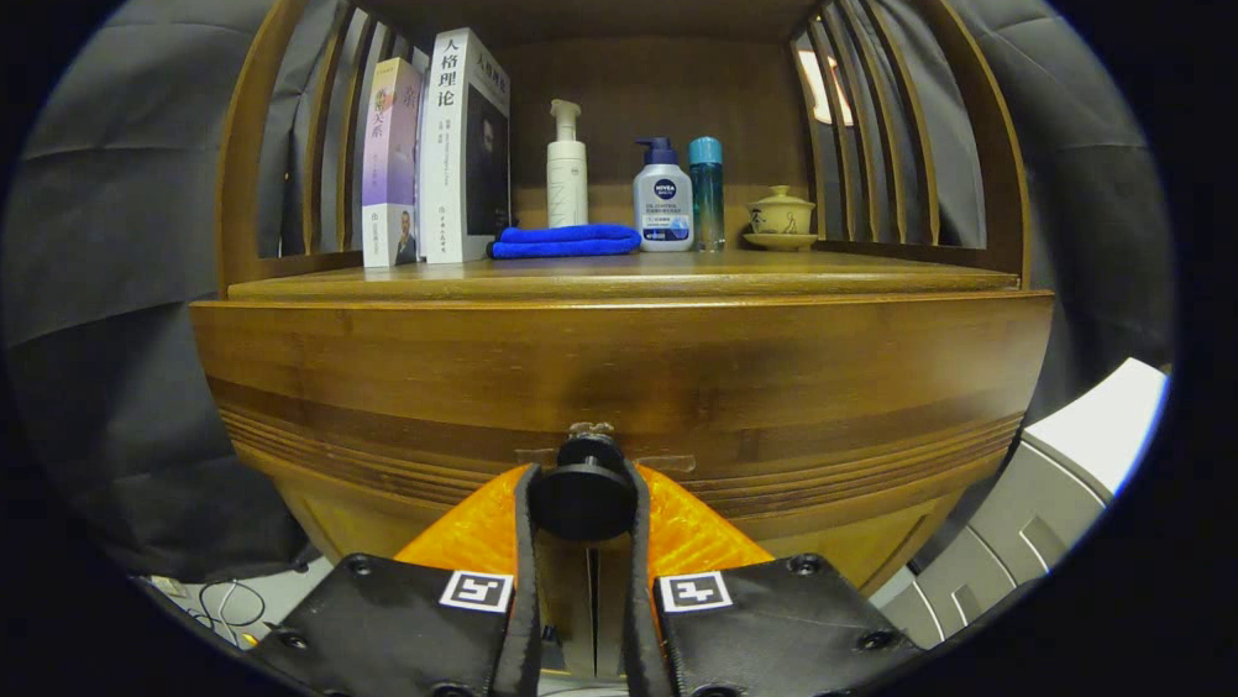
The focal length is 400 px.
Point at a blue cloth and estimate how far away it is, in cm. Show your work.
Pixel: (583, 240)
Opposite edges: (493, 243), (638, 238)
Span in pixels = √((638 − 493)² + (243 − 238)²) = 145 px
Real span ≈ 15.3 cm
Depth = focal length × real span ÷ span in pixels = 400 × 15.3 ÷ 145 = 42.2 cm
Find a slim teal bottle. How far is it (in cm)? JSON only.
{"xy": [704, 147], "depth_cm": 46.0}
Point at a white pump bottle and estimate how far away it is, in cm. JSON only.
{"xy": [566, 151], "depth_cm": 47.8}
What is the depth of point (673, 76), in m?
0.532
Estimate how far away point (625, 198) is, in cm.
58.2
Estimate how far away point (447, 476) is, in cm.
17.4
